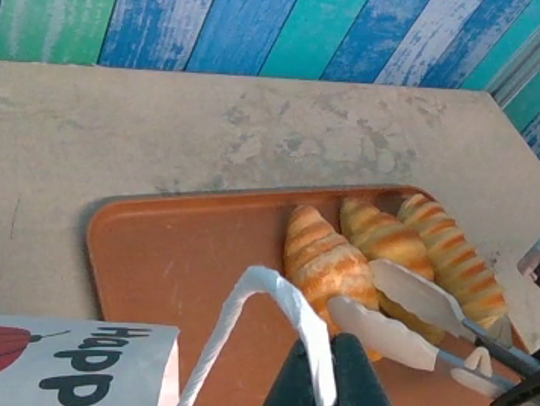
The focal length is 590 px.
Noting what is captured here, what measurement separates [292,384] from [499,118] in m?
0.874

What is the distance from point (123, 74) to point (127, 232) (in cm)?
18.3

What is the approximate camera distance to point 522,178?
78.4cm

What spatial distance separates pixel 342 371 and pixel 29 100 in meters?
0.488

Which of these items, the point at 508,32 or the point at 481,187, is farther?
the point at 508,32

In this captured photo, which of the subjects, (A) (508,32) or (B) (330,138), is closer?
(B) (330,138)

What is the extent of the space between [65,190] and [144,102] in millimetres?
133

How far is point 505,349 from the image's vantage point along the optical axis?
1.358 feet

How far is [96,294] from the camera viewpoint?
16.83 inches

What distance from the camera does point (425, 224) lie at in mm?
568

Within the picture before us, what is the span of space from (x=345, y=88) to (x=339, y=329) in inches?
14.35

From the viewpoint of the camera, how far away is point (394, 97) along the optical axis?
30.02 inches

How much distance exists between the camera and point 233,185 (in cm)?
54.6

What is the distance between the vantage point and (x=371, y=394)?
72mm

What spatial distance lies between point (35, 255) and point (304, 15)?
387mm

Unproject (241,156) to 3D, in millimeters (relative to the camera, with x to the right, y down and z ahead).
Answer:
(-27, -45, 574)

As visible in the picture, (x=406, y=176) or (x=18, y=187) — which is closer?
(x=18, y=187)

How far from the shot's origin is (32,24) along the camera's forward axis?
530mm

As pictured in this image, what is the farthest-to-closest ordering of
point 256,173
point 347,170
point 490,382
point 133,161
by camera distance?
point 347,170 > point 256,173 > point 133,161 > point 490,382

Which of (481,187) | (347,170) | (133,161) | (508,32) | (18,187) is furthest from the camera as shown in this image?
(508,32)

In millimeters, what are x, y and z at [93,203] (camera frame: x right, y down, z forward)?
(-136, 0, 471)

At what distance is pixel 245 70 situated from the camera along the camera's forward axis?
0.682 metres

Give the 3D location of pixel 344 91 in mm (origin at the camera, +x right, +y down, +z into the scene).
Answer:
(92, -138, 722)
